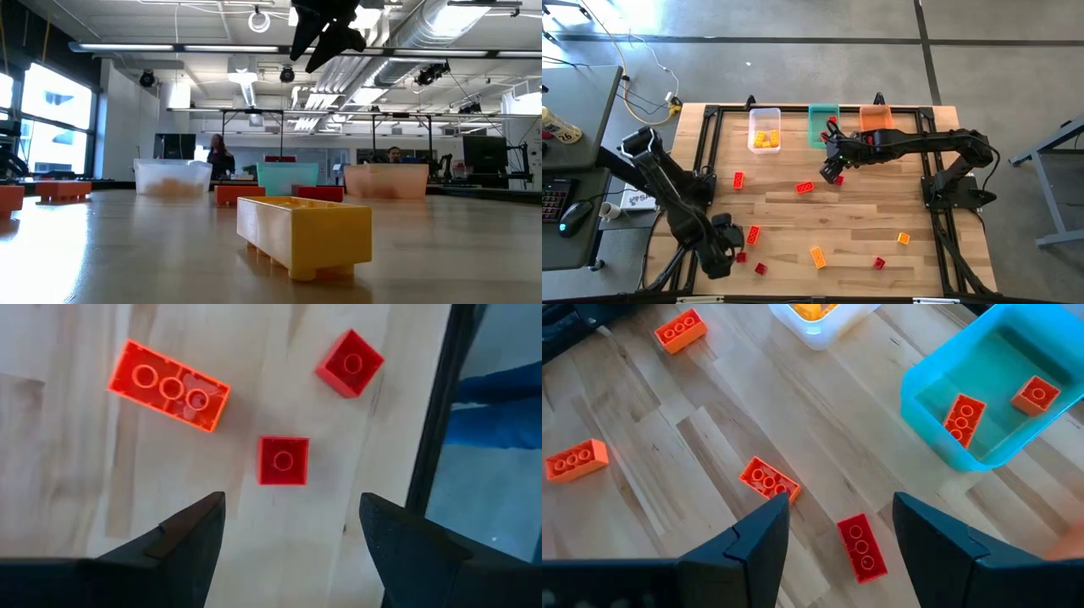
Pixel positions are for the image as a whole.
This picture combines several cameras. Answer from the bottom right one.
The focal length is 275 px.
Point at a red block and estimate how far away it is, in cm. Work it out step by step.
Location: (862, 547)
Opposite edges: (851, 516), (873, 579)
Span in pixels = sqrt((873 - 851)^2 + (579 - 516)^2) = 67 px
Physical span ≈ 6.5 cm
Distance = focal length * physical span / span in pixels = 275 * 6.5 / 67 = 26.7 cm
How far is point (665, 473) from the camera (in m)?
0.35
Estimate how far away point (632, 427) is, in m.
0.37
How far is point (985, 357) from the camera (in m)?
0.35
